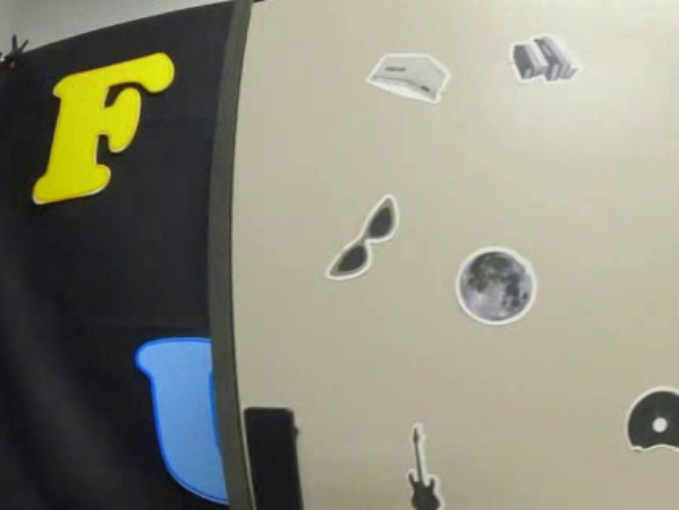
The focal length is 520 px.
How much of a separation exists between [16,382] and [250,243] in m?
0.75

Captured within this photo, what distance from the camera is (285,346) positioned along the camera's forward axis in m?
0.31

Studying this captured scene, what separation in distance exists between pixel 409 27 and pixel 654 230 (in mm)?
224

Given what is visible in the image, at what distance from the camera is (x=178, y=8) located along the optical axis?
3.204 feet

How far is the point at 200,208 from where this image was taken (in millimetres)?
835

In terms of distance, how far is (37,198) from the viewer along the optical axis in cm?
88.2

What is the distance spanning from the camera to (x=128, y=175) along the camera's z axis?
2.842 ft

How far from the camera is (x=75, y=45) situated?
3.197ft

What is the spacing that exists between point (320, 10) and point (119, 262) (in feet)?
2.07

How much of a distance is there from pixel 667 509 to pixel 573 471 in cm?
7.0

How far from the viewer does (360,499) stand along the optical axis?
27.7 centimetres

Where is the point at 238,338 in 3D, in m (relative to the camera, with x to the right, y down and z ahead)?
(-0.064, 0.057, 0.317)

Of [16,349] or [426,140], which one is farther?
[16,349]

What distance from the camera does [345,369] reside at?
0.964 feet

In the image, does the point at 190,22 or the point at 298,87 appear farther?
the point at 190,22

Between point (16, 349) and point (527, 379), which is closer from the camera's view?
point (527, 379)

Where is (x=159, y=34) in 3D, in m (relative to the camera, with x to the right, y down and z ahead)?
(-0.389, -0.531, 0.945)

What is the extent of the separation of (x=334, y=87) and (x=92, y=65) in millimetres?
884

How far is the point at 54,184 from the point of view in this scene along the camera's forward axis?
34.73 inches

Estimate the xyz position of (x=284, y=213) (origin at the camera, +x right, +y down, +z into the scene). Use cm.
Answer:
(-3.5, -3.0, 32.4)

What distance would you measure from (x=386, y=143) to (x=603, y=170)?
0.434 ft
